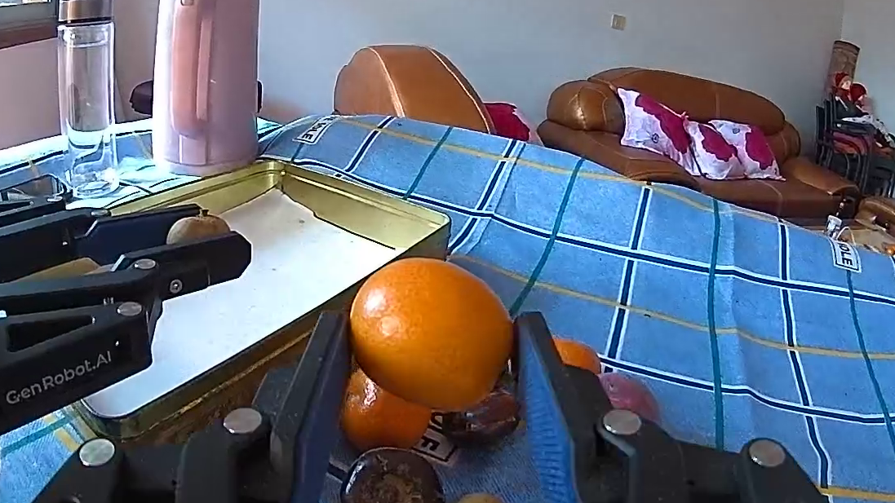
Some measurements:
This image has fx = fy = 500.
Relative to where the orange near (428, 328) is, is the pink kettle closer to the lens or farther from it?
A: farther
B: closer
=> A
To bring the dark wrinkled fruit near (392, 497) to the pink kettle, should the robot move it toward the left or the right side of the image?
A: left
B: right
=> A
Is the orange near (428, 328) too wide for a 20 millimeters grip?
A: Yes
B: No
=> A
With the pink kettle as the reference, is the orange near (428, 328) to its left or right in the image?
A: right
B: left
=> A
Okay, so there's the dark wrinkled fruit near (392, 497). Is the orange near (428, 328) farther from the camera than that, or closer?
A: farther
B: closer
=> B
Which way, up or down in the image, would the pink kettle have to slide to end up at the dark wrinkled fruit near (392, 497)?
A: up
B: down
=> B
